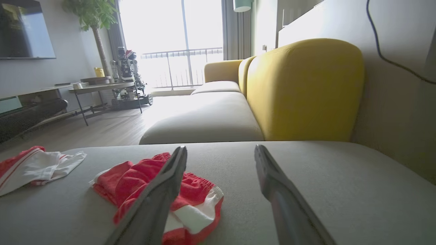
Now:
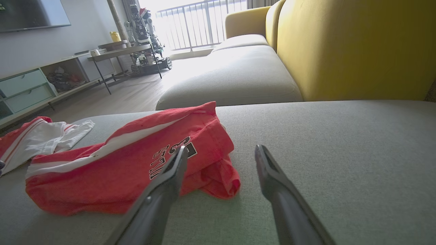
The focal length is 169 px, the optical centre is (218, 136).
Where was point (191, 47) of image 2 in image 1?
[172, 87]
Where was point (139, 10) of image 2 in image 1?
[126, 51]
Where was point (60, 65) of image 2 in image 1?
[38, 95]
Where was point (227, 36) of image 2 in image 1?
[206, 81]
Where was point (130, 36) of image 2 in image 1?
[114, 73]
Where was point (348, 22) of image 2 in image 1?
[289, 87]
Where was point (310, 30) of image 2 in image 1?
[266, 89]
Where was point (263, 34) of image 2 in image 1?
[236, 82]
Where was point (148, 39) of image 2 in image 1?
[131, 77]
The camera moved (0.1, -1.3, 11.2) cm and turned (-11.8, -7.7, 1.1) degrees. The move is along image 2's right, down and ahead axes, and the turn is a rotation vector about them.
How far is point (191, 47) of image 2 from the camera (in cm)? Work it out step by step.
In image 1: (172, 87)
Lens distortion: small
Corrected for the turn = (172, 87) rotated by (11.8, 7.7, -1.1) degrees = (192, 49)
Disparity in y = 49 − 47 = 2 px, too small to triangulate
Depth by eye ≈ 382.7 cm
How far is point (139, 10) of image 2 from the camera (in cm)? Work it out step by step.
In image 1: (126, 51)
Lens distortion: small
Corrected for the turn = (126, 51) rotated by (11.8, 7.7, -1.1) degrees = (142, 11)
Disparity in x = 142 − 139 = 3 px, too small to triangulate
Depth by eye ≈ 265.9 cm
